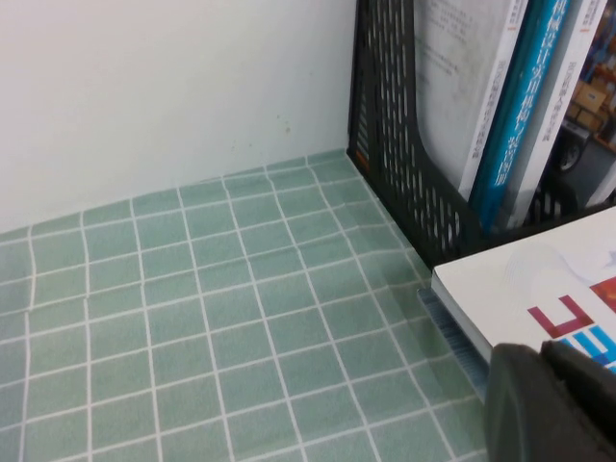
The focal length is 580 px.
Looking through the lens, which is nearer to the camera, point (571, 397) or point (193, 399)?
point (571, 397)

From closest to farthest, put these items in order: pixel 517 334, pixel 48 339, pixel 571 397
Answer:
pixel 571 397, pixel 517 334, pixel 48 339

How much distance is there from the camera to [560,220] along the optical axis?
42.5 cm

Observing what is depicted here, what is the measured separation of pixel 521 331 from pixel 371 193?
30.1 centimetres

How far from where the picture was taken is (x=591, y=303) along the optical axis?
384 mm

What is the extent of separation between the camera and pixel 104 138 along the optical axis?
58.4 cm

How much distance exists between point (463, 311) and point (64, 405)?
318mm

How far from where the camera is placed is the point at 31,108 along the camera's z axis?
0.537m

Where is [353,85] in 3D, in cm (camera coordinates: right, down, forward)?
(4.7, -16.3, 62.9)

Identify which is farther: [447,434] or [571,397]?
[447,434]

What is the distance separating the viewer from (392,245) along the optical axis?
1.912ft

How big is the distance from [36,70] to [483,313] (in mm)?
423

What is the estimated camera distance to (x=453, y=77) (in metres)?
0.439

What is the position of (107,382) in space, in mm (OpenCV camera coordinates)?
(-165, 119, 481)

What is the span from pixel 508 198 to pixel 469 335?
12.5cm

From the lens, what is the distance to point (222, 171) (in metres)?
0.666

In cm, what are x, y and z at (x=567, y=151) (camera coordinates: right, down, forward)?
(20.5, -6.8, 47.0)

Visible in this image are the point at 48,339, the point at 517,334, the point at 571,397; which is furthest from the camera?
the point at 48,339

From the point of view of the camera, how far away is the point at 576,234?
1.368ft

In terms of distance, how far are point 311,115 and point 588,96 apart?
29.5cm

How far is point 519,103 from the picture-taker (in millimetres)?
400

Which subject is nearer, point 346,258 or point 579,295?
point 579,295

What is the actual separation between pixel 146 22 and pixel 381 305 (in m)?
0.325
